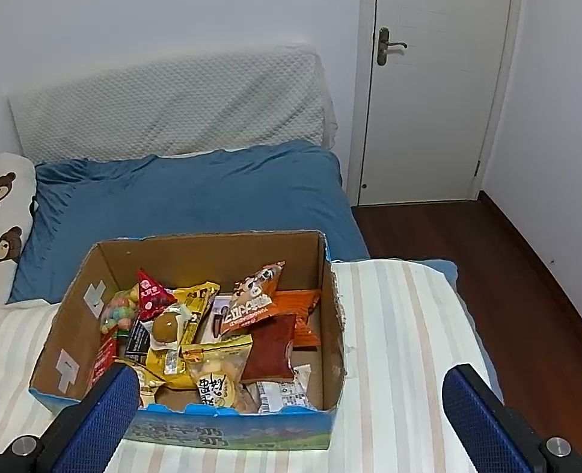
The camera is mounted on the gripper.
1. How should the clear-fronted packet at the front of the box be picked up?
Grip it gently by the wrapper so the contents aren't crushed and the packet doesn't tear.
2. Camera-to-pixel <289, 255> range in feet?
1.8 feet
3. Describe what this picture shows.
An open cardboard box of assorted wrapped snacks sits on a bed with striped and blue covers, with a closed white door in the background and gripper fingers at the bottom corners.
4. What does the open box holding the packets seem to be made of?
Cardboard
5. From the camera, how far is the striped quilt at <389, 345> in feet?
1.6 feet
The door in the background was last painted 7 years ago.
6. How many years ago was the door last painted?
The door was last painted 7 years ago.
